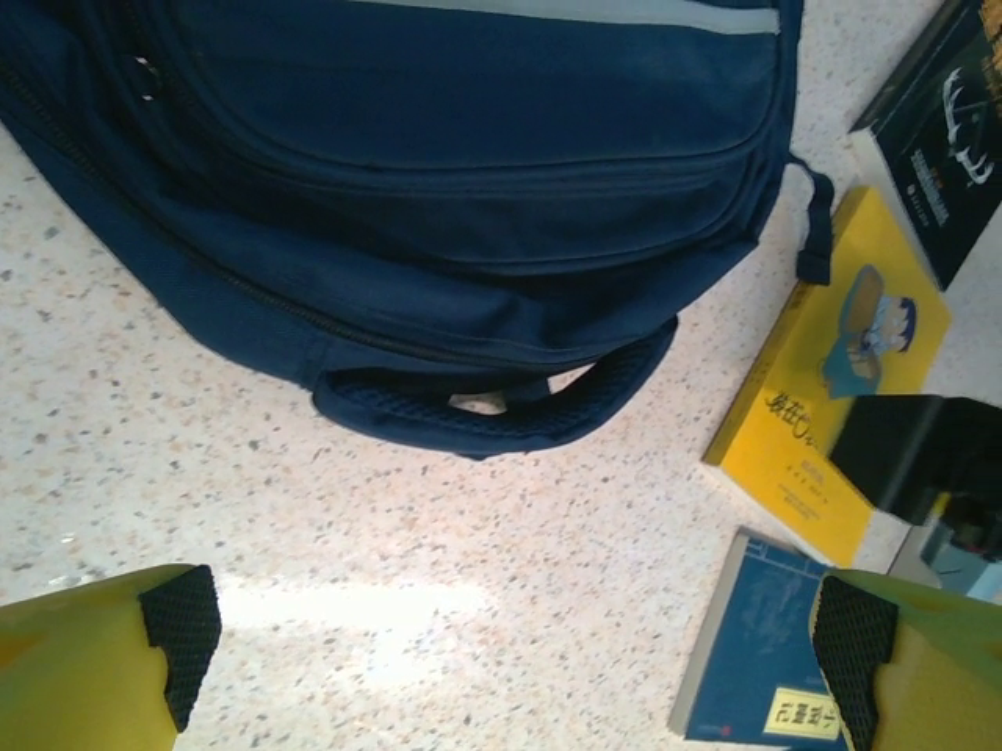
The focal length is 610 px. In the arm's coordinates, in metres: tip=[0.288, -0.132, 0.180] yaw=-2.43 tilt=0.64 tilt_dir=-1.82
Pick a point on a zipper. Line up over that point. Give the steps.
Zipper: at (329, 324)
Spot straight below the gripper: (284, 417)
Error right in the image ≈ 0.004 m
Error up in the image ≈ 0.037 m
Image right, in the arm's axes = (cos(yaw), sin(yaw)) = (cos(-2.43), sin(-2.43)) = (-0.757, -0.653)
Image up, in the arm's axes = (-sin(yaw), cos(yaw)) = (0.653, -0.757)
Move = error right · image right + error up · image up = 0.004 · (-0.757, -0.653) + 0.037 · (0.653, -0.757) = (0.021, -0.031) m
Goal = tip + move = (0.288, -0.132) + (0.021, -0.031) = (0.309, -0.163) m
Length of the move = √(0.021² + (-0.031)²) = 0.037 m
Lined up to begin with (within 0.02 m)? 0.037 ≥ 0.02, so no
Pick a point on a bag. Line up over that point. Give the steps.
Bag: at (404, 204)
Spot straight below the gripper: (284, 417)
Error right in the image ≈ 0.028 m
Error up in the image ≈ 0.075 m
Image right, in the arm's axes = (cos(yaw), sin(yaw)) = (cos(-2.43), sin(-2.43)) = (-0.757, -0.653)
Image up, in the arm's axes = (-sin(yaw), cos(yaw)) = (0.653, -0.757)
Move = error right · image right + error up · image up = 0.028 · (-0.757, -0.653) + 0.075 · (0.653, -0.757) = (0.028, -0.075) m
Goal = tip + move = (0.288, -0.132) + (0.028, -0.075) = (0.316, -0.207) m
Length of the move = √(0.028² + (-0.075)²) = 0.080 m
Lined up to begin with (within 0.02 m)? 0.080 ≥ 0.02, so no
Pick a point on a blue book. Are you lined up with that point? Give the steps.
Blue book: at (753, 687)
Spot straight below the gripper: (284, 417)
Error right in the image ≈ 0.284 m
Error up in the image ≈ -0.207 m
Image right, in the arm's axes = (cos(yaw), sin(yaw)) = (cos(-2.43), sin(-2.43)) = (-0.757, -0.653)
Image up, in the arm's axes = (-sin(yaw), cos(yaw)) = (0.653, -0.757)
Move = error right · image right + error up · image up = 0.284 · (-0.757, -0.653) + (-0.207) · (0.653, -0.757) = (-0.350, -0.029) m
Goal = tip + move = (0.288, -0.132) + (-0.350, -0.029) = (-0.062, -0.161) m
Length of the move = √((-0.350)² + (-0.029)²) = 0.351 m
Lined up (within 0.02 m)? 0.351 ≥ 0.02, so no
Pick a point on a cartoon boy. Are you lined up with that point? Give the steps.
Cartoon boy: at (879, 324)
Spot straight below the gripper: (284, 417)
Error right in the image ≈ 0.381 m
Error up in the image ≈ 0.030 m
Image right, in the arm's axes = (cos(yaw), sin(yaw)) = (cos(-2.43), sin(-2.43)) = (-0.757, -0.653)
Image up, in the arm's axes = (-sin(yaw), cos(yaw)) = (0.653, -0.757)
Move = error right · image right + error up · image up = 0.381 · (-0.757, -0.653) + 0.030 · (0.653, -0.757) = (-0.269, -0.272) m
Goal = tip + move = (0.288, -0.132) + (-0.269, -0.272) = (0.019, -0.404) m
Length of the move = √((-0.269)² + (-0.272)²) = 0.383 m
Lined up (within 0.02 m)? 0.383 ≥ 0.02, so no
